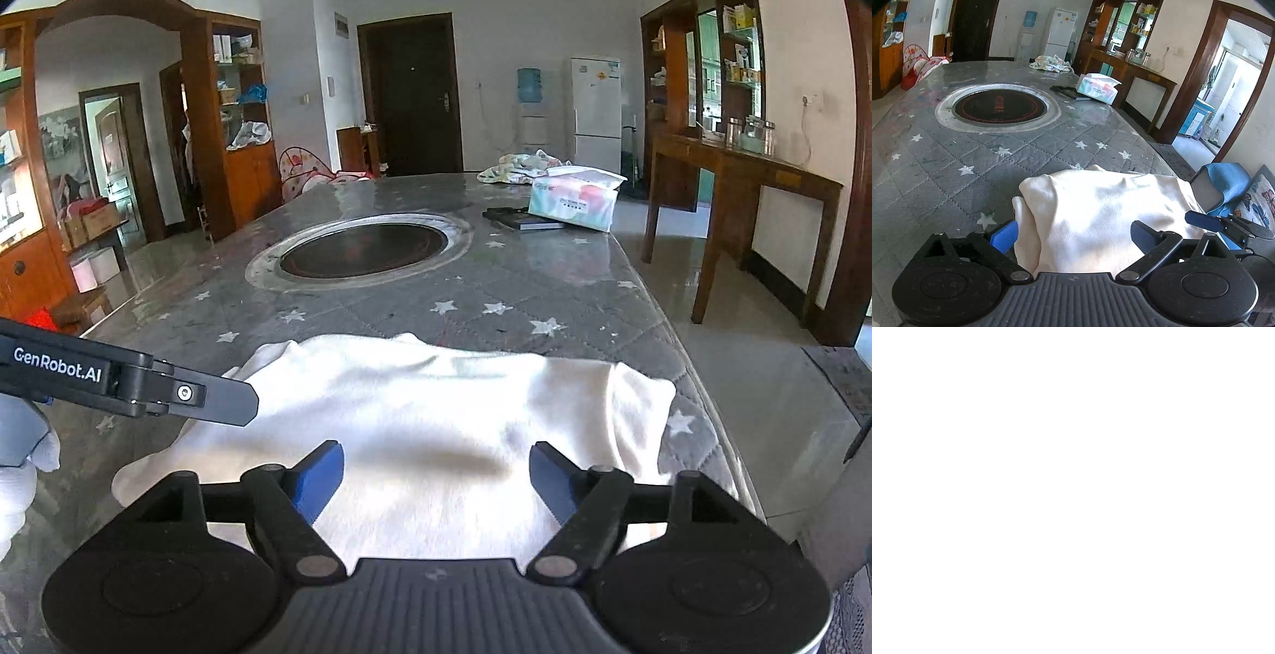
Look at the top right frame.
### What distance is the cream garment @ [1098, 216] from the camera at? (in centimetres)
approximately 19.9 centimetres

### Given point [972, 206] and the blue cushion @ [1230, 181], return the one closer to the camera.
point [972, 206]

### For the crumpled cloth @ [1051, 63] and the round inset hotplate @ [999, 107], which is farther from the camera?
the crumpled cloth

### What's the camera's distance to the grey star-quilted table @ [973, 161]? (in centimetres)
approximately 24.6 centimetres

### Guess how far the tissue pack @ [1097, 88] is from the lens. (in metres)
approximately 0.529 metres

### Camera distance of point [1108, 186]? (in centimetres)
approximately 23.7 centimetres

